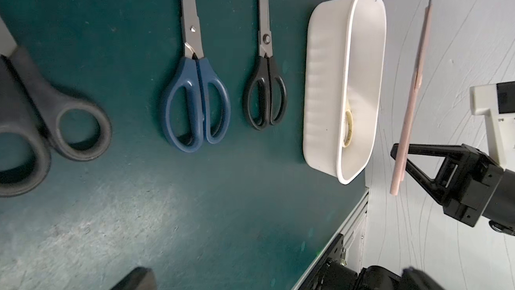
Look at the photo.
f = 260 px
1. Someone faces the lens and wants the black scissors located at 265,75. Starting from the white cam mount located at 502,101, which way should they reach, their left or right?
Right
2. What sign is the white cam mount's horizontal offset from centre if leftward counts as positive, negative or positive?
Negative
